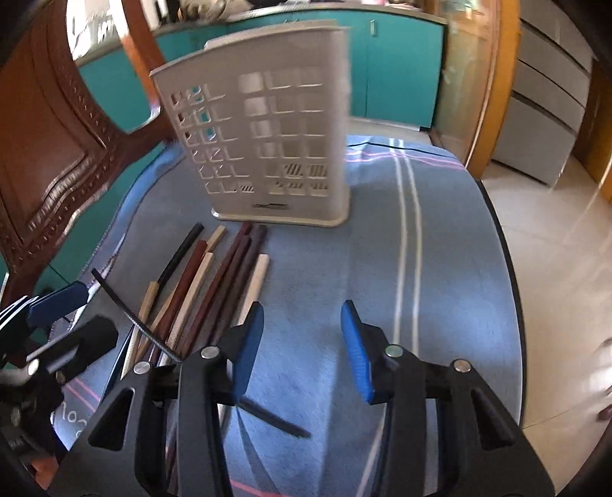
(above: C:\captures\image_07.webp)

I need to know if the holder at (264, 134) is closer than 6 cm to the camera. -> no
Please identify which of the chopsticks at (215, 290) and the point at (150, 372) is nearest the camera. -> point at (150, 372)
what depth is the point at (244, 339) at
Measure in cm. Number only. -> 8.8
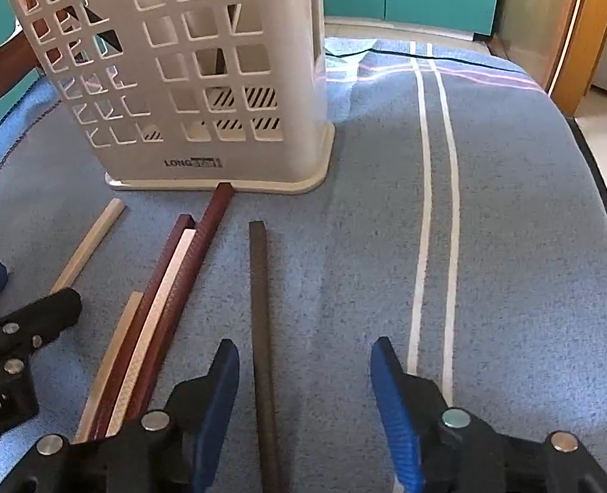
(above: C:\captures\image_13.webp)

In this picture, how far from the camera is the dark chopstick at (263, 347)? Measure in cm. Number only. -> 13.3
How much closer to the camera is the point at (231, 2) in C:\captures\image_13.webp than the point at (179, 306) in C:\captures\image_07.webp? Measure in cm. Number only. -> 5.7
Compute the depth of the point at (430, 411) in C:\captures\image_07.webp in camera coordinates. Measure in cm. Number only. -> 9.8
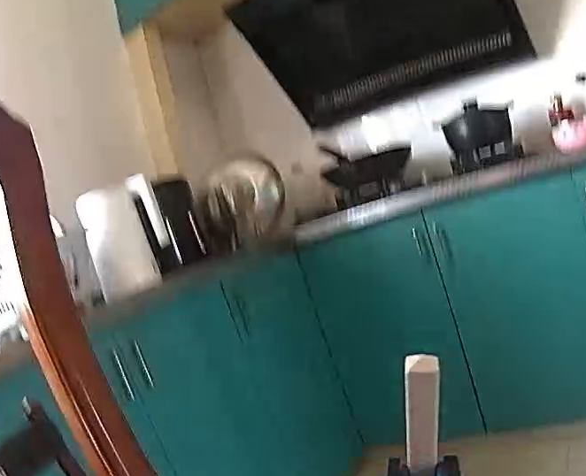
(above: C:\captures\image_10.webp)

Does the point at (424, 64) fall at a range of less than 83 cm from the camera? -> no
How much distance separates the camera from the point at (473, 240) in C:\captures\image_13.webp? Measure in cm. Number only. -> 14.7
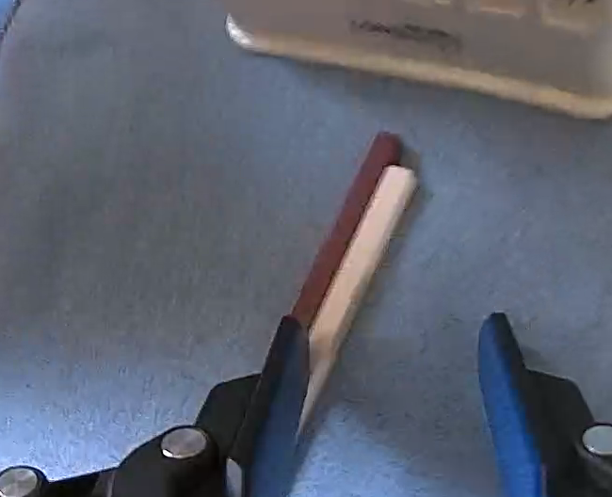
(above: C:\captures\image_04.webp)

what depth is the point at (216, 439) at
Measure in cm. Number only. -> 8.7
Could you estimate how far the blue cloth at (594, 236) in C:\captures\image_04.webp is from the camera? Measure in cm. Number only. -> 12.2
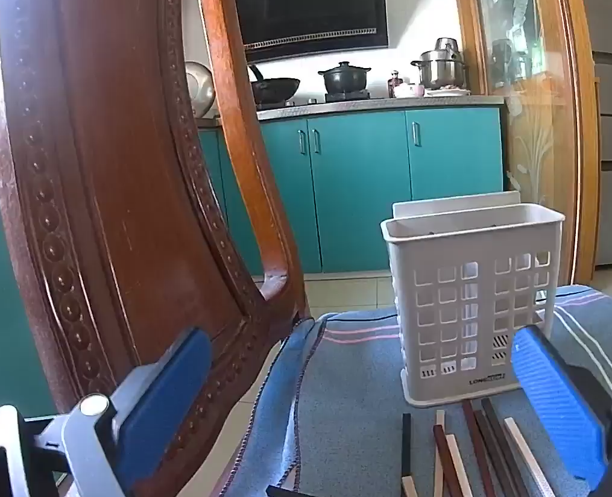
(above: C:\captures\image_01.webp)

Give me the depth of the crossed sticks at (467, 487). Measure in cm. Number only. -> 19.2
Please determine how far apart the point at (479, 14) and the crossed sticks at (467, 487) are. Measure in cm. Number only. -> 189.2
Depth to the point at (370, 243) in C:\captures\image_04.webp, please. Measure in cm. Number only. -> 13.9
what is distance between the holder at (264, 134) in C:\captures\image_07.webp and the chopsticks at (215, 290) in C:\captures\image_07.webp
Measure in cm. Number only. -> 12.0
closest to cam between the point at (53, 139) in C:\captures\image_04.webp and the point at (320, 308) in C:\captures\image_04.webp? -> point at (320, 308) in C:\captures\image_04.webp
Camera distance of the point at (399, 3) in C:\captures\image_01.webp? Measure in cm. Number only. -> 162.3
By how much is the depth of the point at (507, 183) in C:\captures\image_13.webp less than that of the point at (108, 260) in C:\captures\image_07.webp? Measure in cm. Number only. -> 3.5
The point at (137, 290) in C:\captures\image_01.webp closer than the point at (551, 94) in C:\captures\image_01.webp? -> yes
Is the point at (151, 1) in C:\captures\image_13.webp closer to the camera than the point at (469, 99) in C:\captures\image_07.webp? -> yes
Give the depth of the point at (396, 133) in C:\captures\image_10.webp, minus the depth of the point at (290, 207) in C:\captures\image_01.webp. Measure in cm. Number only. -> 27.0
